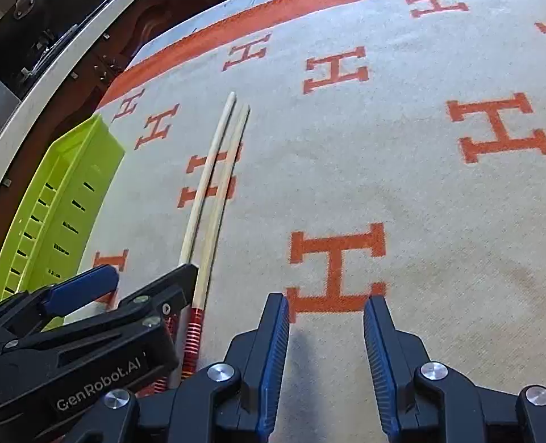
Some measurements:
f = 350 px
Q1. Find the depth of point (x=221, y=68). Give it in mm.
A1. 306 mm

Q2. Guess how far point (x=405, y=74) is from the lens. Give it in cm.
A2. 19.0 cm

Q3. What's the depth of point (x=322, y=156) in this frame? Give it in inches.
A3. 7.4 in

